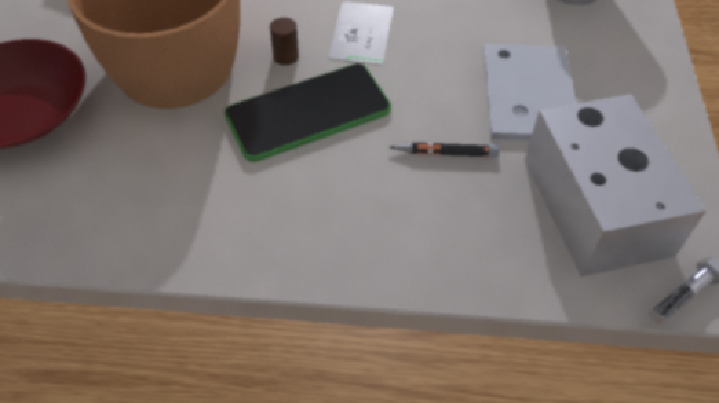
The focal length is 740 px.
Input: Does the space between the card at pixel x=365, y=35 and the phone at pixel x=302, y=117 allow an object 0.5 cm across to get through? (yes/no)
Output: Yes
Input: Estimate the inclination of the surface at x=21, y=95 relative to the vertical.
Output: 90 deg
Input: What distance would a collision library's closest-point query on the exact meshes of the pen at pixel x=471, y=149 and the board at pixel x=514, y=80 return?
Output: 1.3 cm
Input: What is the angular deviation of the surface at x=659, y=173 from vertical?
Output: 90 deg
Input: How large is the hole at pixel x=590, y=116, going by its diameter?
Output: 2.1 cm
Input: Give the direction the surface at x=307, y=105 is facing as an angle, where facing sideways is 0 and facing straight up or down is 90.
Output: 90 deg
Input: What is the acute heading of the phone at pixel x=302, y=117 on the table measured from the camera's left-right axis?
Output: 25 deg
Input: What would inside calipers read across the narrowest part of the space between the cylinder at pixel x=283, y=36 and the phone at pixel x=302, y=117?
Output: 3.0 cm
